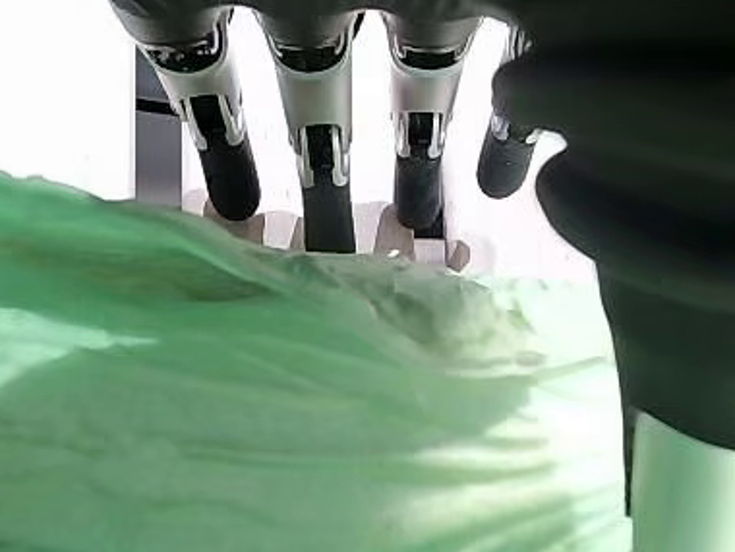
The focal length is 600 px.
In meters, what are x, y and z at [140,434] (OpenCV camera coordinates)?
(-0.046, 0.032, 0.119)

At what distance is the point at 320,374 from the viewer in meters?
0.13

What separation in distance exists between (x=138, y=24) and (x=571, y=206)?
0.247 ft

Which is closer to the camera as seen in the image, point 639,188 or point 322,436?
point 639,188

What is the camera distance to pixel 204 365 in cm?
12.7

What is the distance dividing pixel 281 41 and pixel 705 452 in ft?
0.35

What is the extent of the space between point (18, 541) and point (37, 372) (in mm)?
33

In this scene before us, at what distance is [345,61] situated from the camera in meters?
0.14

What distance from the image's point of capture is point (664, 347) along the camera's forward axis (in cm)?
7.0

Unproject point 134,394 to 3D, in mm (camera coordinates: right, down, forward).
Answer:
(-48, 24, 123)

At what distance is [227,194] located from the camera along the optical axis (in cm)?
15.8

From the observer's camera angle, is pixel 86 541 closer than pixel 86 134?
Yes

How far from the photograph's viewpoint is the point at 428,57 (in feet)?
0.44

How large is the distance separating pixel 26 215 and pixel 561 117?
11.6cm

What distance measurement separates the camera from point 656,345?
7.0 cm

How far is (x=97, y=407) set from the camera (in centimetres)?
12.0

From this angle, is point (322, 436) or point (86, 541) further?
point (322, 436)

